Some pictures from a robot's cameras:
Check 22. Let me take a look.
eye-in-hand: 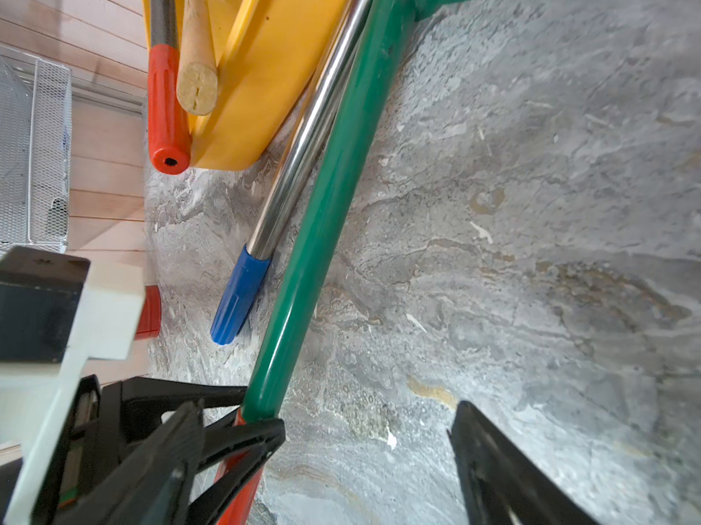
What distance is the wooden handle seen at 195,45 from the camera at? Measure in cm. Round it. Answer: 18cm
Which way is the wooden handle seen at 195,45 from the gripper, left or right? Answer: left
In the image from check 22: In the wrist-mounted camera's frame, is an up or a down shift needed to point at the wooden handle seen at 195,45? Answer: up
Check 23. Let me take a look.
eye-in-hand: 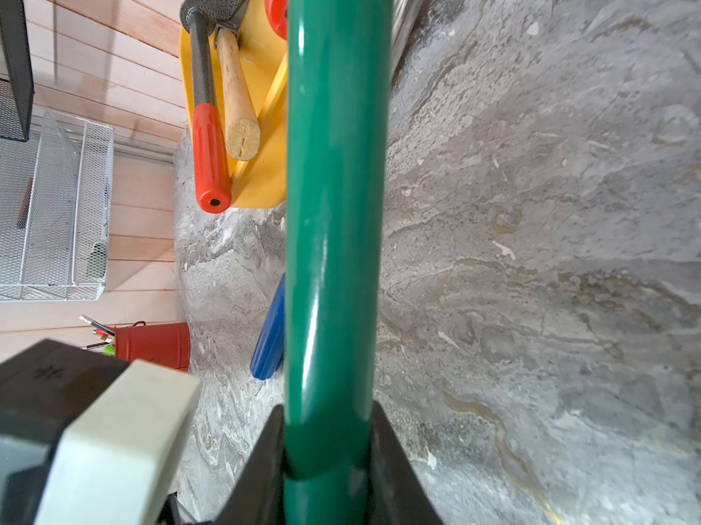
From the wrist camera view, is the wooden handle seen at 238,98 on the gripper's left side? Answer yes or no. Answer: yes
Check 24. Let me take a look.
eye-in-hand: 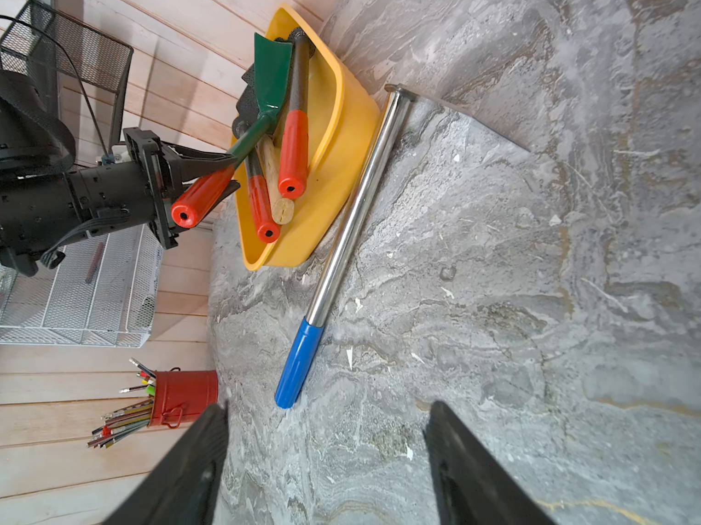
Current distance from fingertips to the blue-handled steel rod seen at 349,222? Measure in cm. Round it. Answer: 24cm
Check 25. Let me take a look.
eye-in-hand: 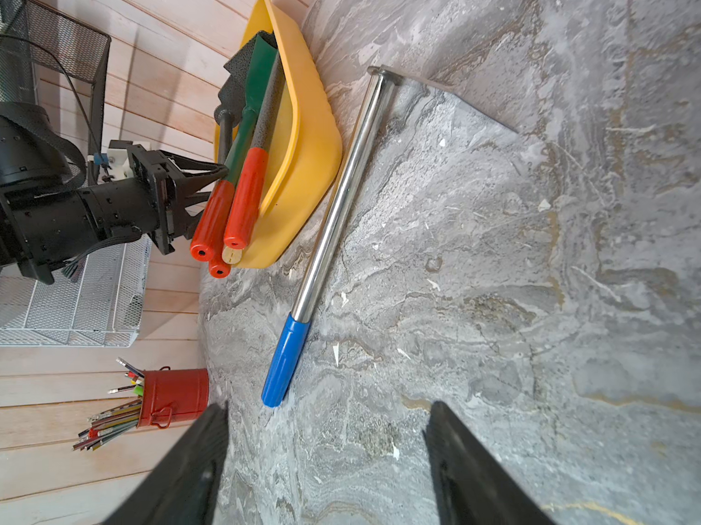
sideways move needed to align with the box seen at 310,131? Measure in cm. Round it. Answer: left: 2cm
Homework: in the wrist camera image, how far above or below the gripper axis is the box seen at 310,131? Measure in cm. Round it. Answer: up: 5cm
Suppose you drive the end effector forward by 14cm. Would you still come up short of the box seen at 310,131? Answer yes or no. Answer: yes
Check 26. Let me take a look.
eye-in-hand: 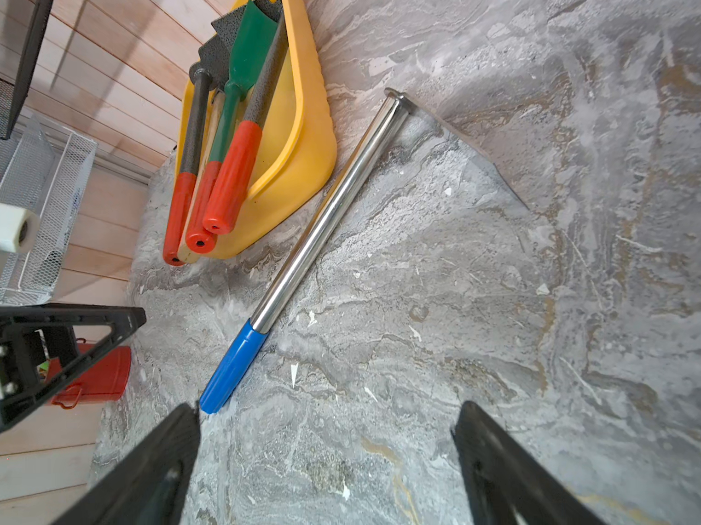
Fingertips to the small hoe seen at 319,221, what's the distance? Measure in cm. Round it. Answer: 21cm
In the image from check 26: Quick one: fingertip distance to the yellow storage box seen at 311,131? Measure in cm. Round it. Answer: 24cm
